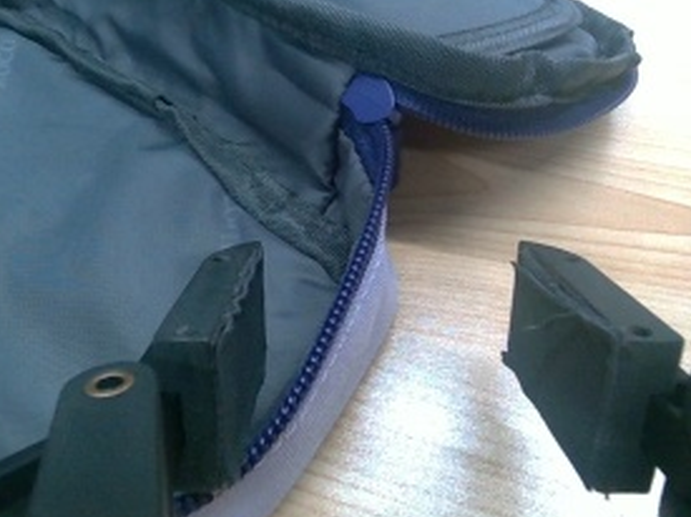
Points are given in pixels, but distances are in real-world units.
dist point (642,13) to point (66,262): 7.8in.
point (61,282) distance from viewpoint: 4.9in.
point (322,1) distance from viewpoint: 5.3in.
point (383,61) camera distance: 4.8in.
